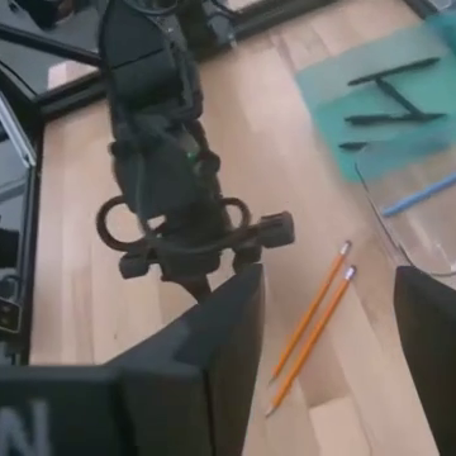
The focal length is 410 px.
Question: To protect a centred gripper from the blue pencil seen at <399, 207>, on which side should a bumper pad go, right or left?
Answer: Right.

Question: To protect a centred gripper from the orange pencil seen at <352, 270>, on which side should a bumper pad go, left or right?
Answer: Right.

